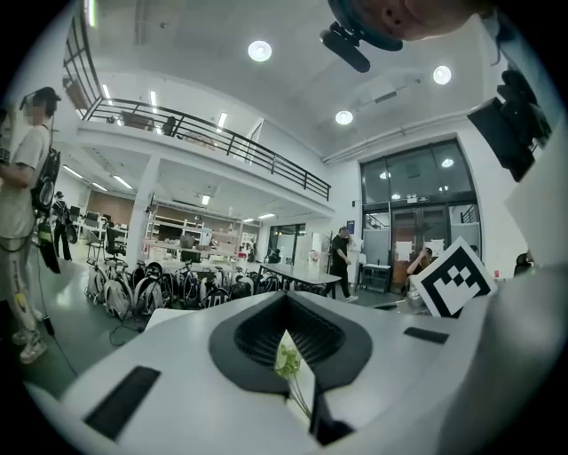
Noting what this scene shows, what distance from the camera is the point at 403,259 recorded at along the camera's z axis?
290.5 centimetres

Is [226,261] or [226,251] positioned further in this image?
[226,261]

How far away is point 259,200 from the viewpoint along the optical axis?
13.793 feet

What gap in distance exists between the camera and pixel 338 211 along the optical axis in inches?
180.33

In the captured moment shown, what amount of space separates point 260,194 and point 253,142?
1386mm

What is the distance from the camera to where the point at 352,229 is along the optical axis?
4.03m

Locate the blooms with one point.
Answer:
(287,359)

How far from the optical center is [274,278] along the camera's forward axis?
101.73 inches

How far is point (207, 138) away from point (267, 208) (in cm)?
307.0

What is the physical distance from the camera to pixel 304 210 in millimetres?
4538

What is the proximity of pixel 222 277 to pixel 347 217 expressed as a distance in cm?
403.8

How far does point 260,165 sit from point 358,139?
371.1cm

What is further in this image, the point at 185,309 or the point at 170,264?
the point at 170,264

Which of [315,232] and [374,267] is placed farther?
[315,232]

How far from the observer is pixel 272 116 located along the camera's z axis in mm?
3466

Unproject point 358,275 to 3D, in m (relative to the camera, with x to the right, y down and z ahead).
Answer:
(2.288, 1.478, 3.700)

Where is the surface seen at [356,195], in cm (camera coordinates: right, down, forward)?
(243.7, -107.9, 412.8)

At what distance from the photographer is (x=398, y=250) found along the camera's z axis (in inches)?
120.38
